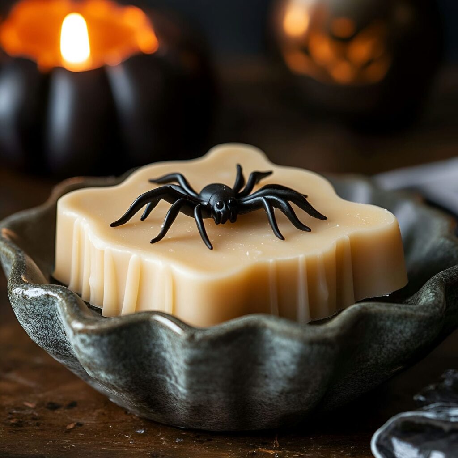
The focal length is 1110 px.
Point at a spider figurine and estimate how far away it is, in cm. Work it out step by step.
Position in the image: (220, 202)
Opposite edges: (110, 224), (320, 213)
Apparent span = √((320 − 110)² + (224 − 213)²) = 210 px
Real span ≈ 5.1 cm
Distance = focal length × real span ÷ apparent span = 1110 × 5.1 ÷ 210 = 27.0 cm
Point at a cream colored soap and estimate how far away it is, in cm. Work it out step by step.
Position in the image: (235, 251)
Opposite edges: (57, 246), (403, 254)
Apparent span = √((403 − 57)² + (254 − 246)²) = 346 px
Real span ≈ 8.2 cm
Distance = focal length × real span ÷ apparent span = 1110 × 8.2 ÷ 346 = 26.3 cm
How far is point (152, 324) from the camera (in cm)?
23.2
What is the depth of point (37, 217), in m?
0.30
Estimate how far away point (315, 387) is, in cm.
23.3
